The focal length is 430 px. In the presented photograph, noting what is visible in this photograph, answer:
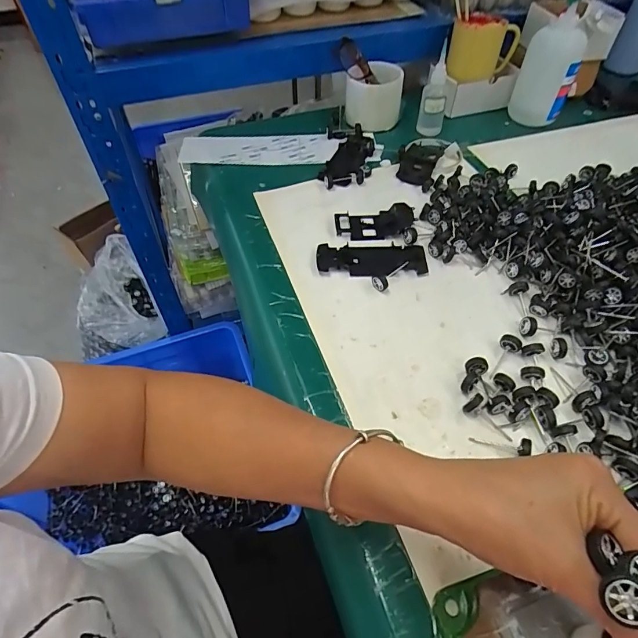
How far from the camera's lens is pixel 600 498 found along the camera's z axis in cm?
20.7

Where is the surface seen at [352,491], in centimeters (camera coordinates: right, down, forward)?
(2.0, 10.0, 24.9)

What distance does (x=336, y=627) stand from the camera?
0.490 metres

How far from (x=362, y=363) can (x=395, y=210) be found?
227mm

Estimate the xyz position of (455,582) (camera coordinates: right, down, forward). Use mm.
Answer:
(95, 183, 300)

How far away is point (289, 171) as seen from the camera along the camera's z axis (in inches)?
24.34

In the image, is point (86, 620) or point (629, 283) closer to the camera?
point (86, 620)

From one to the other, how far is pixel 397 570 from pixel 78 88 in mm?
736

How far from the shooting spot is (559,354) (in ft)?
1.357

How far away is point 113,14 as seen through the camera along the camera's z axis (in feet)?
1.786

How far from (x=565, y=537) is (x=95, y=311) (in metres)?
1.158

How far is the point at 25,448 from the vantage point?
0.218 meters

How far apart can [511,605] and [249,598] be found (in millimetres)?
338

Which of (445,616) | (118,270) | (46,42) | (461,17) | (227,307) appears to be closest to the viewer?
(445,616)

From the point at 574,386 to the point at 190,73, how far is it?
66.0 cm

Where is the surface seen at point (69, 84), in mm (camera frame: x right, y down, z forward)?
(-343, -323, 593)

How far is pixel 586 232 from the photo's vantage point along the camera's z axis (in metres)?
0.475

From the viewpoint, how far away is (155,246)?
817mm

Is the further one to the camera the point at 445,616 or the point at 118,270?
the point at 118,270

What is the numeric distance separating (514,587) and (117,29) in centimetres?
75.3

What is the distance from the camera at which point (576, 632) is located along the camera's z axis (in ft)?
0.817

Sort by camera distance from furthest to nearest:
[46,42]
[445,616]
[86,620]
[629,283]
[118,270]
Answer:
[118,270], [46,42], [629,283], [445,616], [86,620]

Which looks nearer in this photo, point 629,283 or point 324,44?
point 629,283
